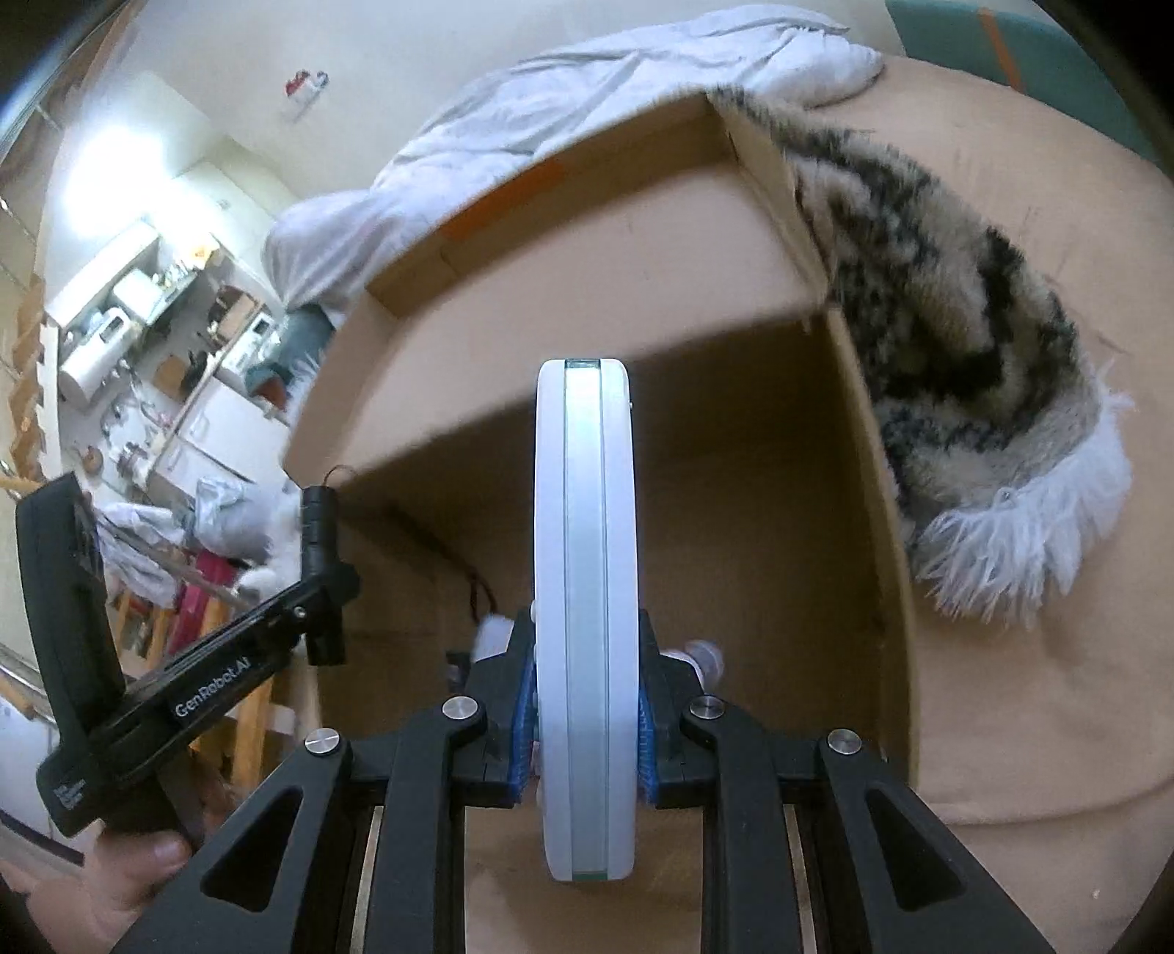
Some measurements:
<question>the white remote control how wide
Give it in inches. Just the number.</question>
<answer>0.9</answer>
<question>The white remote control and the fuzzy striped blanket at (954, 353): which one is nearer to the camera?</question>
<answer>white remote control</answer>
